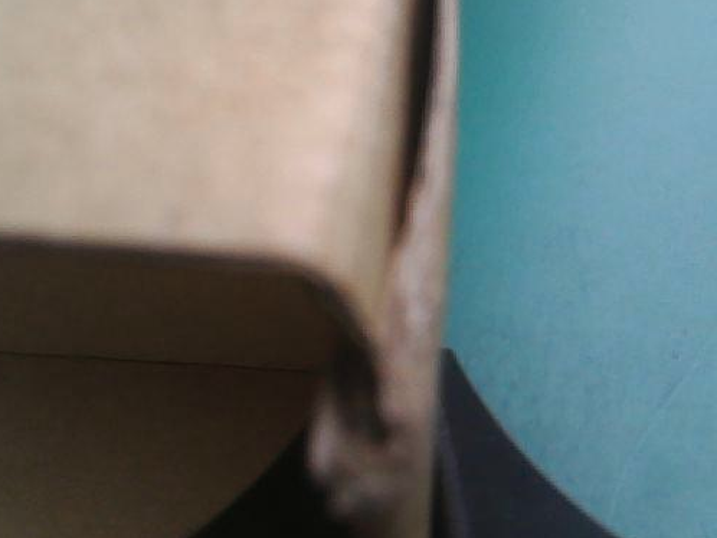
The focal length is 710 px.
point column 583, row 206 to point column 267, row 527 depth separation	7.5 inches
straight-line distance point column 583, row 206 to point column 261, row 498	8.4 inches
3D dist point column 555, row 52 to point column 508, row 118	1.7 inches
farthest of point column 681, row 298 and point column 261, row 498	point column 681, row 298
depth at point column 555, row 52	12.1 inches
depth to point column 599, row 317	9.4 inches
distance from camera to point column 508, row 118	11.5 inches
